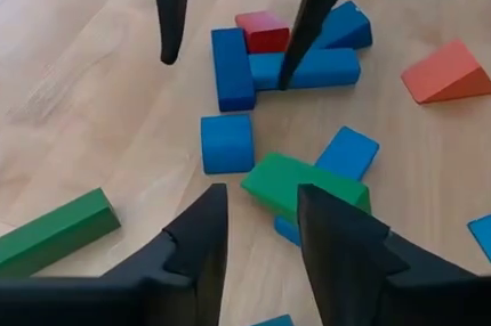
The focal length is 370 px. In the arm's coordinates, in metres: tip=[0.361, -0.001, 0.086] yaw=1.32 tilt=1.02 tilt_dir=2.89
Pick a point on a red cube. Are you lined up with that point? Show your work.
Red cube: pixel (262, 30)
Spot straight below the gripper: (243, 297)
Gap right in the picture ≈ 0.016 m
Gap up in the picture ≈ 0.174 m
Picture right, in the arm's axes = (cos(yaw), sin(yaw)) = (cos(1.32), sin(1.32)) = (0.248, 0.969)
Picture up, in the arm's axes = (-sin(yaw), cos(yaw)) = (-0.969, 0.248)
Move = gap right × picture right + gap up × picture up = 0.016 × (0.248, 0.969) + 0.174 × (-0.969, 0.248) = (-0.165, 0.059) m
Goal = tip + move = (0.361, -0.001) + (-0.165, 0.059) = (0.196, 0.058) m
Length of the move = √((-0.165)² + 0.059²) = 0.175 m
Lined up (within 0.02 m)? 0.175 ≥ 0.02, so no
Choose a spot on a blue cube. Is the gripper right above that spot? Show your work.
Blue cube: pixel (227, 144)
Spot straight below the gripper: (243, 297)
Gap right in the picture ≈ -0.008 m
Gap up in the picture ≈ 0.080 m
Picture right, in the arm's axes = (cos(yaw), sin(yaw)) = (cos(1.32), sin(1.32)) = (0.248, 0.969)
Picture up, in the arm's axes = (-sin(yaw), cos(yaw)) = (-0.969, 0.248)
Move = gap right × picture right + gap up × picture up = -0.008 × (0.248, 0.969) + 0.080 × (-0.969, 0.248) = (-0.080, 0.012) m
Goal = tip + move = (0.361, -0.001) + (-0.080, 0.012) = (0.281, 0.011) m
Length of the move = √((-0.080)² + 0.012²) = 0.081 m
Lined up (within 0.02 m)? 0.081 ≥ 0.02, so no
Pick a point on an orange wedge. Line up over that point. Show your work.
Orange wedge: pixel (448, 72)
Spot straight below the gripper: (243, 297)
Gap right in the picture ≈ 0.137 m
Gap up in the picture ≈ 0.134 m
Picture right, in the arm's axes = (cos(yaw), sin(yaw)) = (cos(1.32), sin(1.32)) = (0.248, 0.969)
Picture up, in the arm's axes = (-sin(yaw), cos(yaw)) = (-0.969, 0.248)
Move = gap right × picture right + gap up × picture up = 0.137 × (0.248, 0.969) + 0.134 × (-0.969, 0.248) = (-0.096, 0.166) m
Goal = tip + move = (0.361, -0.001) + (-0.096, 0.166) = (0.265, 0.165) m
Length of the move = √((-0.096)² + 0.166²) = 0.192 m
Lined up to begin with (within 0.02 m)? 0.192 ≥ 0.02, so no
